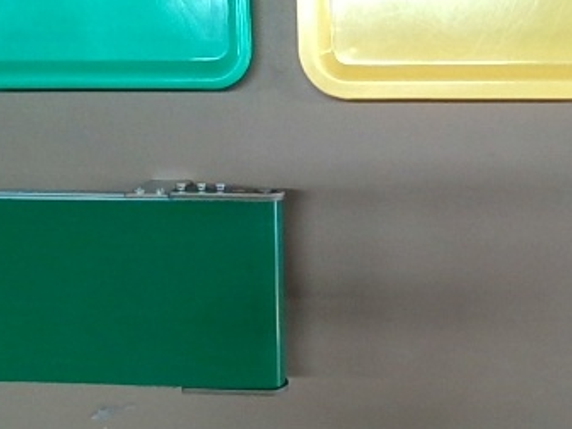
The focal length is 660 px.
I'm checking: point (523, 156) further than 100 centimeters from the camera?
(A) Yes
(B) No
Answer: (B)
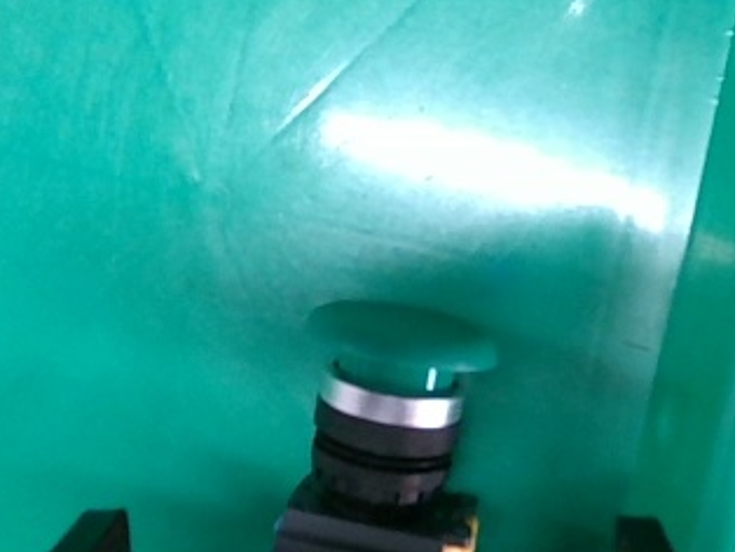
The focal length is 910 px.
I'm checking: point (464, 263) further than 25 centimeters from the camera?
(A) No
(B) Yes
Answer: (A)
